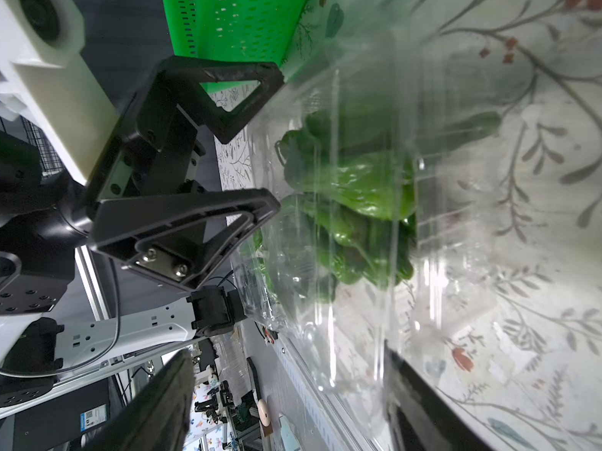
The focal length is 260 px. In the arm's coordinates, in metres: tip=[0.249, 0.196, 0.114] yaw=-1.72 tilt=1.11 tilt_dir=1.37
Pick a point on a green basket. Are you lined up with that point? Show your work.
Green basket: at (225, 27)
Where the gripper would land if lowered straight down: (472, 280)
Gap right in the image ~ -0.181 m
Gap up in the image ~ 0.132 m
Image right, in the arm's axes = (cos(yaw), sin(yaw)) = (cos(-1.72), sin(-1.72)) = (-0.149, -0.989)
Image up, in the arm's axes = (-sin(yaw), cos(yaw)) = (0.989, -0.149)
Move = gap right * image right + gap up * image up = -0.181 * (-0.149, -0.989) + 0.132 * (0.989, -0.149) = (0.158, 0.159) m
Target = tip + move = (0.249, 0.196) + (0.158, 0.159) = (0.407, 0.355) m
Length of the move = sqrt(0.158**2 + 0.159**2) = 0.224 m
Lined up (within 0.02 m)? 0.224 >= 0.02, so no
